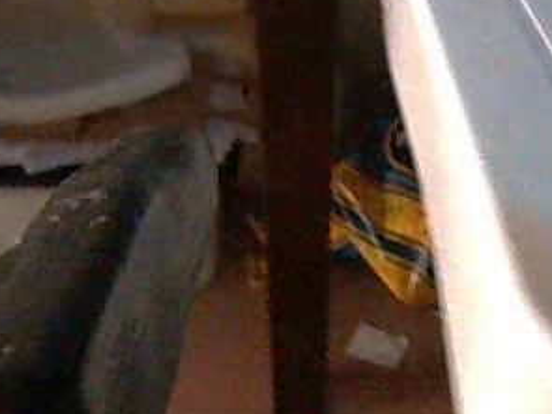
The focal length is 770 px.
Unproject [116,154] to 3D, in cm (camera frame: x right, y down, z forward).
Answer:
(-1.8, -0.6, 8.9)

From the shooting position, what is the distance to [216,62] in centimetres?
92.5

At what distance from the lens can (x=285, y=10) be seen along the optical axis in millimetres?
538

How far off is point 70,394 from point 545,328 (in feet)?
0.257

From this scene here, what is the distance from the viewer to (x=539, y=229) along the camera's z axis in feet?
0.443

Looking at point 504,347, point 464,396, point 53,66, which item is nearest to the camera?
point 504,347

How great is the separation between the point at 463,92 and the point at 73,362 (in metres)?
0.132

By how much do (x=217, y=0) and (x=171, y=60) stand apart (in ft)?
0.306

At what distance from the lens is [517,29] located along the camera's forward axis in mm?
201

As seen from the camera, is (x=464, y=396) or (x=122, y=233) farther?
(x=464, y=396)

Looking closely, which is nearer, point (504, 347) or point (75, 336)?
point (75, 336)

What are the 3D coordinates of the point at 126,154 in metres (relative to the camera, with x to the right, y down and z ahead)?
(-0.017, -0.006, 0.089)

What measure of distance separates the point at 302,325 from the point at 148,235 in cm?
72.9

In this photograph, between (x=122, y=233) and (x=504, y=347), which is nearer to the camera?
(x=122, y=233)

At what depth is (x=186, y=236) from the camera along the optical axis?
0.095 metres

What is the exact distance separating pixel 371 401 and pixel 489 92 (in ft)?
2.724

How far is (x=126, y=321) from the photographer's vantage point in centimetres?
7.4

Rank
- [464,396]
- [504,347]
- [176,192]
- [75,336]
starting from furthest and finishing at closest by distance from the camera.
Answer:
[464,396] → [504,347] → [176,192] → [75,336]

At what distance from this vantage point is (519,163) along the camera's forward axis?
15.3 centimetres

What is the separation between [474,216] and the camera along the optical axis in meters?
0.147

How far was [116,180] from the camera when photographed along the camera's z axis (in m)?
0.082

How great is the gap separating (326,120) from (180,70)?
34.6 centimetres

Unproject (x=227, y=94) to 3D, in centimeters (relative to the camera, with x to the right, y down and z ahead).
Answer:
(-5.9, -13.9, 93.9)
